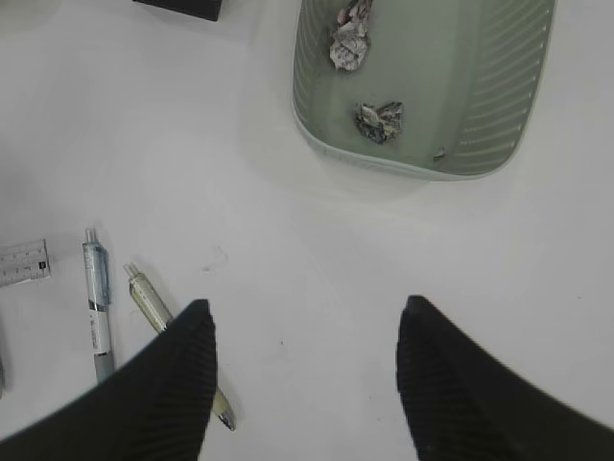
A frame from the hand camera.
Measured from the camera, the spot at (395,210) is 14.9 inches away.
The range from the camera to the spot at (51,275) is 14.5 inches.
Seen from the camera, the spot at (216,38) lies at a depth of 15.2 inches.
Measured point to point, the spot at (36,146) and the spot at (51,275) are 4.0 inches apart.
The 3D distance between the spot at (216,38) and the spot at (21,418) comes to 13.1 inches.
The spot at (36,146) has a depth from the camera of 14.7 inches.
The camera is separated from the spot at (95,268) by 14.1 inches.
